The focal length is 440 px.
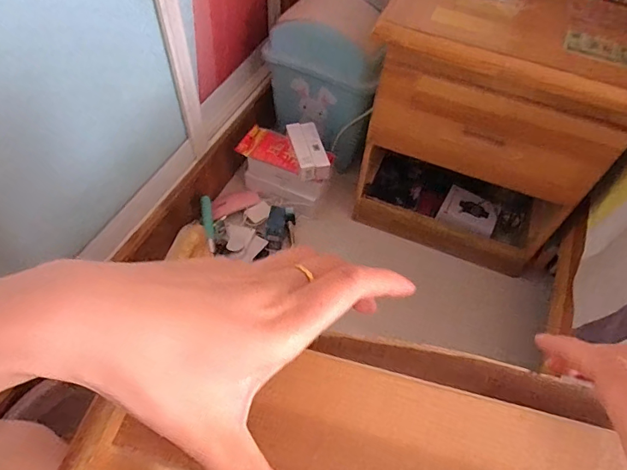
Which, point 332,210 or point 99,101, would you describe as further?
point 332,210

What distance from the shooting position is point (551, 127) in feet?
2.186

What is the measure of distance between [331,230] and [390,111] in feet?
1.196

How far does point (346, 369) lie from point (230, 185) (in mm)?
887

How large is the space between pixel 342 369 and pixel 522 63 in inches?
22.27

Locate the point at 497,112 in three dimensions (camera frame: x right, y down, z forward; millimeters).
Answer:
(291, -193, 690)

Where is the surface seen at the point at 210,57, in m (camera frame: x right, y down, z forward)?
(-0.218, -0.377, 0.927)

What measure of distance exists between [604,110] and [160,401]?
67.3 cm

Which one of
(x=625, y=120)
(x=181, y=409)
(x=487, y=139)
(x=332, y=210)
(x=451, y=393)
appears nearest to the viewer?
(x=181, y=409)

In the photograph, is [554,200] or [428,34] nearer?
[428,34]

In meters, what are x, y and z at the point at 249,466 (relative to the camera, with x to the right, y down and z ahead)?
(-0.027, 0.097, 0.182)

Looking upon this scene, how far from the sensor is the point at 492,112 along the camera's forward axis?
2.284 ft

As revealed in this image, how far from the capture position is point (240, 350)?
0.181 meters

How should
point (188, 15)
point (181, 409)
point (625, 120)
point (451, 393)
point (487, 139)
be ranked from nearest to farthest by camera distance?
point (181, 409) < point (451, 393) < point (625, 120) < point (487, 139) < point (188, 15)

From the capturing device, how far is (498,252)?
0.930m

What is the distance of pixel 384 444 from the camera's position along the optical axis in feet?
0.717

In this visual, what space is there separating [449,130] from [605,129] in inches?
8.92

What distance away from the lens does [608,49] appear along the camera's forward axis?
2.015ft

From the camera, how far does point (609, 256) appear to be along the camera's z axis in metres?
0.629

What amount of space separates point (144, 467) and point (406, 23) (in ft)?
1.978

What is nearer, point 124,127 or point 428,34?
point 428,34

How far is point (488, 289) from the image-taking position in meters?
1.023

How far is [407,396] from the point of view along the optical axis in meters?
0.231
